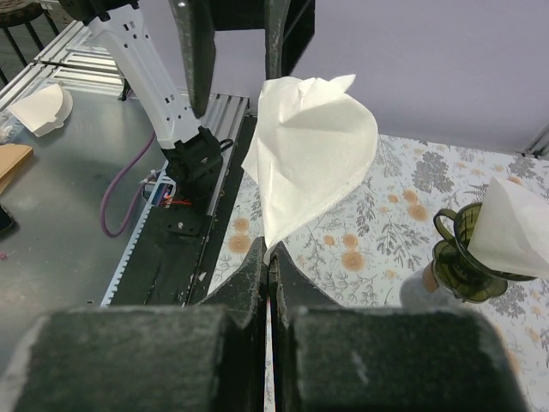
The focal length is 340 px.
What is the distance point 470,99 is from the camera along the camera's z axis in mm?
754

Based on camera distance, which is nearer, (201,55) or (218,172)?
(201,55)

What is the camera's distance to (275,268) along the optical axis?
109mm

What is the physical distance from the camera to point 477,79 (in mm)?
715

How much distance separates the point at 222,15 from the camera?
0.692 feet

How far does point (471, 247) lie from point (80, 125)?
79.4 centimetres

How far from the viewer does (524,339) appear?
0.526m

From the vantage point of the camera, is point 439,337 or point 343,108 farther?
point 343,108

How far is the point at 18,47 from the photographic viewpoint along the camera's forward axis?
176.9 cm

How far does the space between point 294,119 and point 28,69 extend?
1.039 metres

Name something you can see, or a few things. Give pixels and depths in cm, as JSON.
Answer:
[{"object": "spare filter", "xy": [41, 105], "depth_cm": 74.4}, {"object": "dark green dripper", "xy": [463, 253], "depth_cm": 38.8}]

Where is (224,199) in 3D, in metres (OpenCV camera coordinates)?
(-0.095, -0.015, 0.659)

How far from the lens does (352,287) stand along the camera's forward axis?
0.563 metres

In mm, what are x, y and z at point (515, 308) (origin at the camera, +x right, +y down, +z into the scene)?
(404, 169, 555)

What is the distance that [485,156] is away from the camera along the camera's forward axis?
767 millimetres

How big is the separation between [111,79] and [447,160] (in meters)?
0.841

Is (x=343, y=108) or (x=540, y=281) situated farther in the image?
(x=540, y=281)

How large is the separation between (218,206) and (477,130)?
65.5 cm
